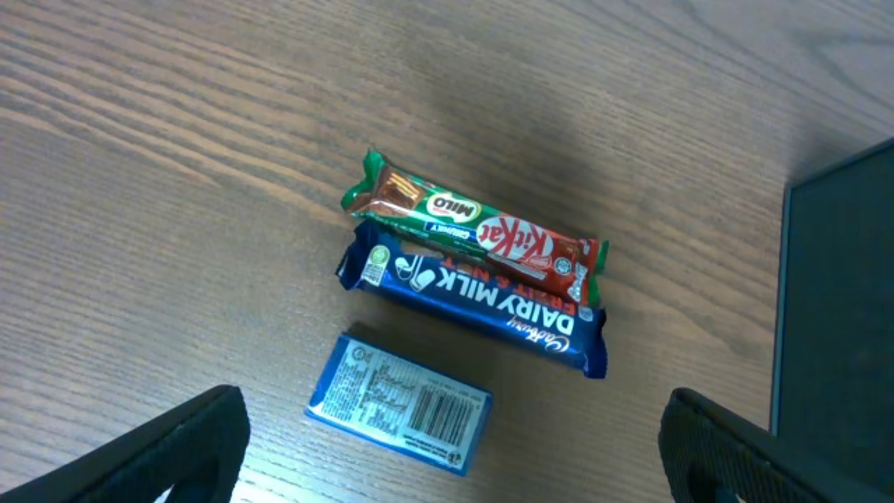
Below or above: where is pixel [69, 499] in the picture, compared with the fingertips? In the picture, pixel [69, 499] is below the fingertips.
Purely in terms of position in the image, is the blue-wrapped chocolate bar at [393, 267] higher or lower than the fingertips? The blue-wrapped chocolate bar at [393, 267] is higher in the image.
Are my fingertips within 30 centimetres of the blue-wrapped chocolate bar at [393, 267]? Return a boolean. true
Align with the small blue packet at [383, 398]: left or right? In the photo, the small blue packet at [383, 398] is found to the left of the gripper.
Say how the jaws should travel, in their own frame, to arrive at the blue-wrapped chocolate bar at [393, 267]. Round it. The fingertips will meet the blue-wrapped chocolate bar at [393, 267] after a gripper-frame move of 3 centimetres to the left, 3 centimetres down and 13 centimetres forward.
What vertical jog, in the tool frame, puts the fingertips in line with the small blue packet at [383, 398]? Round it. The up/down move of the end effector in its own frame that lines it up with the small blue packet at [383, 398] is 7 centimetres down.
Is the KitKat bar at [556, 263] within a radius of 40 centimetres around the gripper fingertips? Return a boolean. true
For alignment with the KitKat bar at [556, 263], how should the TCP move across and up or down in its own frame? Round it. To center the KitKat bar at [556, 263] on the tool axis, the gripper moves 5 centimetres to the right and 4 centimetres down.
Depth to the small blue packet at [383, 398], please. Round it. Seen from the camera, the small blue packet at [383, 398] lies at a depth of 20 centimetres.
